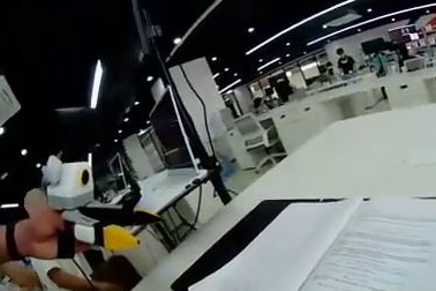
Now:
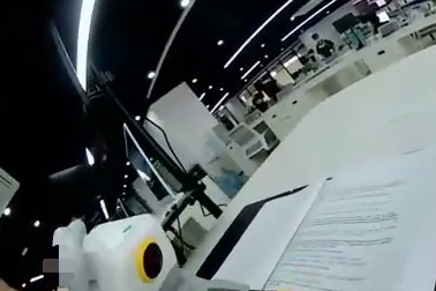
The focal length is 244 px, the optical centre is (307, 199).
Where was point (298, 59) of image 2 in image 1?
[316, 66]
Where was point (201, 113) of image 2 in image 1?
[212, 92]
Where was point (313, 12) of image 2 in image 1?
[345, 26]
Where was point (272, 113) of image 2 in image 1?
[281, 113]
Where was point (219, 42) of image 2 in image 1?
[250, 29]
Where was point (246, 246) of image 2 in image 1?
[273, 239]
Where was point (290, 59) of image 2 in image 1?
[308, 64]
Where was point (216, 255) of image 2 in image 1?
[230, 241]
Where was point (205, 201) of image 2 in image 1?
[217, 183]
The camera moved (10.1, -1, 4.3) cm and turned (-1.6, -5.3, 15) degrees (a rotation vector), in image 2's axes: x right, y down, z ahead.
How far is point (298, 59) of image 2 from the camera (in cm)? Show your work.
Same point in image 1: (316, 66)
Lens distortion: too large to triangulate
Estimated depth ≈ 483.6 cm
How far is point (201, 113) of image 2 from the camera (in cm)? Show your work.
Same point in image 1: (212, 92)
Lens distortion: too large to triangulate
Estimated depth ≈ 428.0 cm
